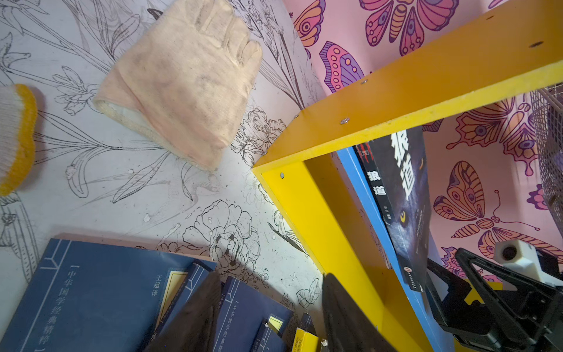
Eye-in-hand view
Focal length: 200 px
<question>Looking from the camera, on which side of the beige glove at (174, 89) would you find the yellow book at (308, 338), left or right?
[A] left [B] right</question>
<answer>B</answer>
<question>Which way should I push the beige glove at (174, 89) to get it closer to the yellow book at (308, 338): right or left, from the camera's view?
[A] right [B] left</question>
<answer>A</answer>
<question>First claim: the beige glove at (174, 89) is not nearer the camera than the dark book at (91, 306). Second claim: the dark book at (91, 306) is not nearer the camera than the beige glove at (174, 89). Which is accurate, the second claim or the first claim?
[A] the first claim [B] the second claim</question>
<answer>A</answer>
